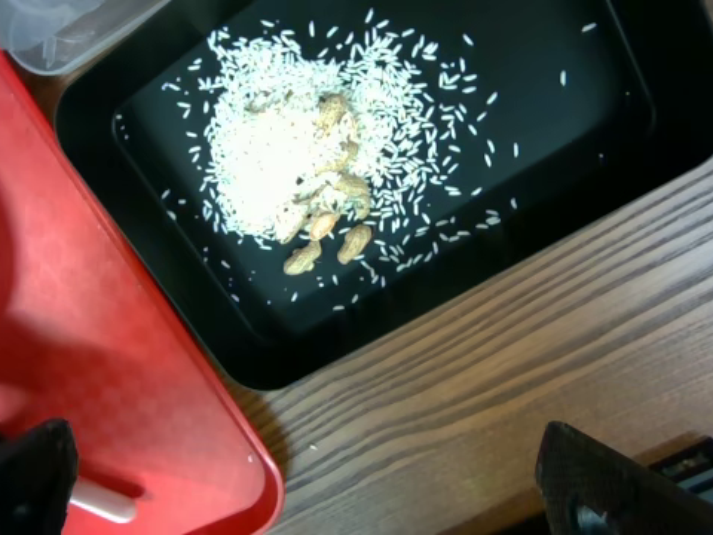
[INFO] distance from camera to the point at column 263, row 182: 0.260 metres
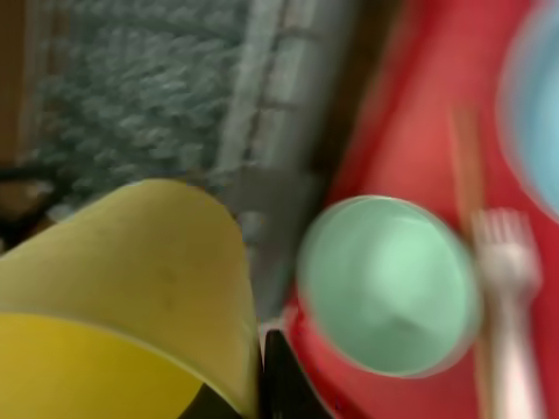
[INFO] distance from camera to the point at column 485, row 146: 0.254 metres
